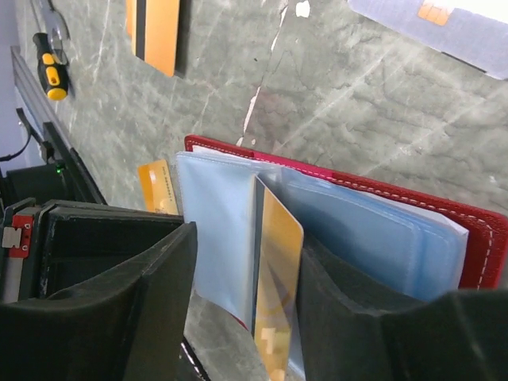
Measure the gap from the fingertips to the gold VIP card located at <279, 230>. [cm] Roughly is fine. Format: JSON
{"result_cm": 2}

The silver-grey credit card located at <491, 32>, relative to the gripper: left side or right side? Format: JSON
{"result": "right"}

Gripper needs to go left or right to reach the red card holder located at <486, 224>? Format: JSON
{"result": "right"}

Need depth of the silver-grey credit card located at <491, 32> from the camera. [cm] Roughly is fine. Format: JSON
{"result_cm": 8}

